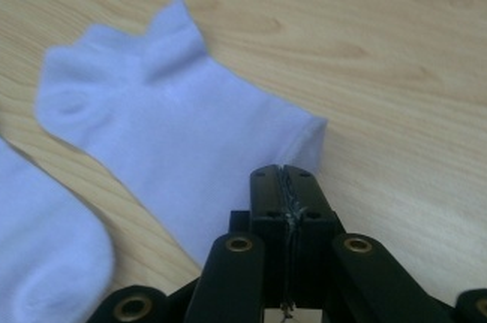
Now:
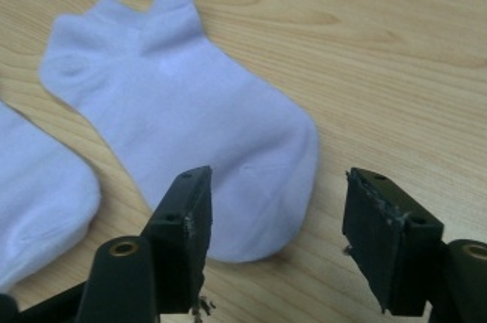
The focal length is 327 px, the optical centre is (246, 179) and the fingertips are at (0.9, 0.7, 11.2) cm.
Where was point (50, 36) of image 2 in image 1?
[42, 72]
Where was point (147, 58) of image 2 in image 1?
[152, 86]
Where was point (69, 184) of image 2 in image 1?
[79, 241]
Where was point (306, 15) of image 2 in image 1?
[331, 47]
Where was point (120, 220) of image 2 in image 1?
[135, 281]
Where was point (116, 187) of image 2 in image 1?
[129, 243]
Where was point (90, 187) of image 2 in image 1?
[102, 247]
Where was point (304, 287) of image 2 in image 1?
out of view
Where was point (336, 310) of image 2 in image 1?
out of view
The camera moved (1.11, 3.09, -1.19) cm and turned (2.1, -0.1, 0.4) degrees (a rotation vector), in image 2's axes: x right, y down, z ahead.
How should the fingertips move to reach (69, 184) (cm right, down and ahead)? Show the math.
In image 1: (79, 241)
Lens distortion: small
With the camera's turn undone = (79, 241) rotated by (-2.1, 0.1, -0.4) degrees = (79, 255)
Disparity in y = 255 − 184 = 71 px
Pixels from centre = 255 − 179 = 76 px
Depth = (focal length × move down − pixels from centre × move ahead) / disparity = (327 × 3.09 − 76 × (-1.19)) / 71 = (1010.43 − (-90.44)) / 71 = 1100.87 / 71 = 15.5 cm
Right of the camera = (x − centre x) × depth / focal length = (69 − 246) × 15.5 / 327 = -8.4 cm
Down from the camera = (y − centre y) × depth / focal length = (184 − 179) × 15.5 / 327 = 0.2 cm
Offset = (right, down, depth) − fingertips = (-8.4, 0.2, 15.5) − (0.9, 0.7, 11.2) = (-9.3, -0.5, 4.3) cm
Between the fingers? no
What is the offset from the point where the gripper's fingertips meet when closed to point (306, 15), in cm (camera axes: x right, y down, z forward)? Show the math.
In image 1: (331, 47)
Lens distortion: small
With the camera's turn undone = (331, 47) rotated by (-2.1, 0.1, -0.4) degrees = (330, 60)
Disparity in y = 60 − 15 = 45 px
Pixels from centre = 60 − 179 = -119 px
Depth = (focal length × move down − pixels from centre × move ahead) / disparity = (327 × 3.09 − (-119) × (-1.19)) / 45 = (1010.43 − 141.61) / 45 = 868.82 / 45 = 19.3 cm
Right of the camera = (x − centre x) × depth / focal length = (306 − 246) × 19.3 / 327 = 3.5 cm
Down from the camera = (y − centre y) × depth / focal length = (15 − 179) × 19.3 / 327 = -9.7 cm
Offset = (right, down, depth) − fingertips = (3.5, -9.7, 19.3) − (0.9, 0.7, 11.2) = (2.6, -10.4, 8.1) cm
Between the fingers? no
